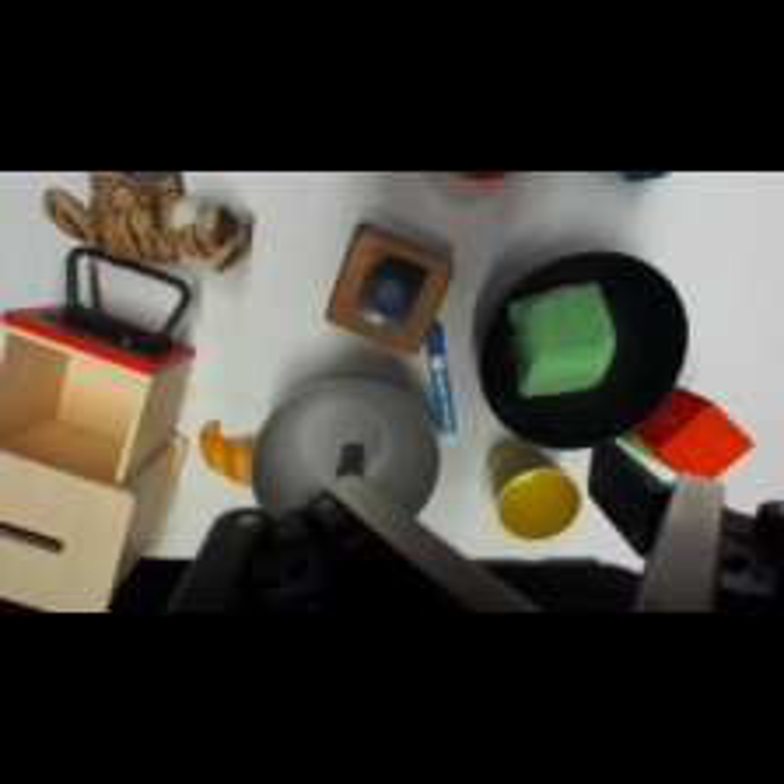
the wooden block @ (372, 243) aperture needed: 8.4 centimeters.
